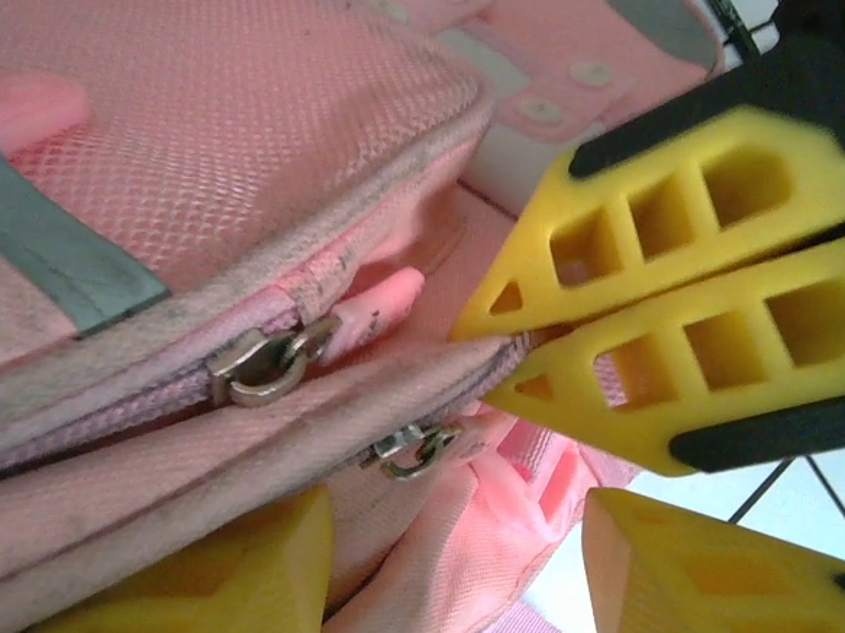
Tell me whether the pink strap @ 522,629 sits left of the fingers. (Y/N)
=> N
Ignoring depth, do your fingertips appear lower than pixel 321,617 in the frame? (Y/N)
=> N
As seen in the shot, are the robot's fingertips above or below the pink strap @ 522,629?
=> above
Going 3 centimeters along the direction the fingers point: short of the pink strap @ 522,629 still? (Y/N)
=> Y
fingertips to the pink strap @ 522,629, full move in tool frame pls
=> 2.7 centimeters to the right, 13.1 centimeters down and 6.9 centimeters forward
